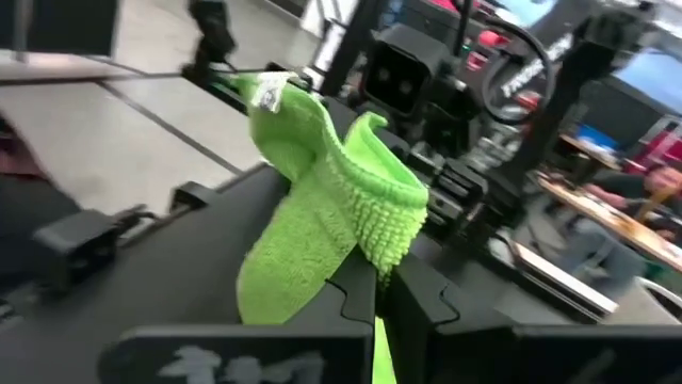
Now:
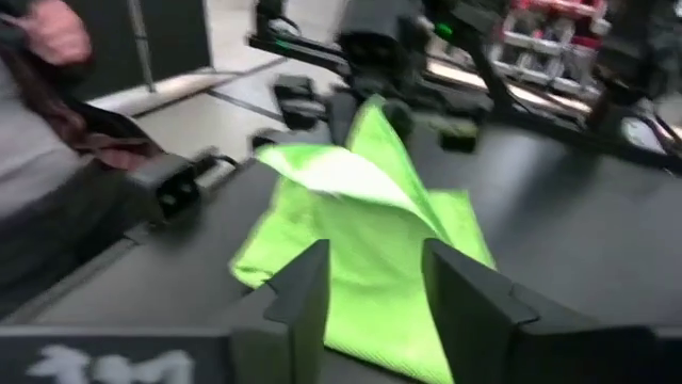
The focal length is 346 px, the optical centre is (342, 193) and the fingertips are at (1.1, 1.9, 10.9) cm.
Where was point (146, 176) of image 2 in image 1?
[60, 238]
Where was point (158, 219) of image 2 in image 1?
[56, 283]
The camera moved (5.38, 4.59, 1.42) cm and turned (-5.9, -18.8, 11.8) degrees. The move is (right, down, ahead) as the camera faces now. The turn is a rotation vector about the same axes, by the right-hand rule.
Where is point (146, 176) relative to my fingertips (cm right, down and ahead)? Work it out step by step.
In image 1: (60, 238)
Lens distortion: small
Without the rotation = (60, 238) rotated by (5.9, 18.8, -11.8) degrees = (224, 234)
Parallax in x = 224 - 146 = 78 px
Pixels from centre = 224 - 342 = -118 px
Depth = (focal length * move right - pixels from centre * move ahead) / parallax = (346 * 5.38 - (-118) * 1.42) / 78 = (1861.48 - (-167.56)) / 78 = 2029.04 / 78 = 26.0 cm
Right of the camera: about -14.9 cm
Down from the camera: about -1.3 cm
From the fingertips = (right, down, depth) - fingertips = (-14.9, -1.3, 26.0) - (1.1, 1.9, 10.9) = (-16.0, -3.2, 15.1) cm
Would closing now pinch that exact spot? no
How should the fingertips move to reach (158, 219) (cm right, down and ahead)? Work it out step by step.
In image 1: (56, 283)
Lens distortion: small
Without the rotation = (56, 283) rotated by (5.9, 18.8, -11.8) degrees = (230, 269)
Parallax in x = 230 - 158 = 72 px
Pixels from centre = 230 - 342 = -112 px
Depth = (focal length * move right - pixels from centre * move ahead) / parallax = (346 * 5.38 - (-112) * 1.42) / 72 = (1861.48 - (-159.04)) / 72 = 2020.52 / 72 = 28.1 cm
Right of the camera: about -15.1 cm
Down from the camera: about 2.1 cm
From the fingertips = (right, down, depth) - fingertips = (-15.1, 2.1, 28.1) - (1.1, 1.9, 10.9) = (-16.2, 0.2, 17.2) cm
Would closing now pinch that exact spot? no
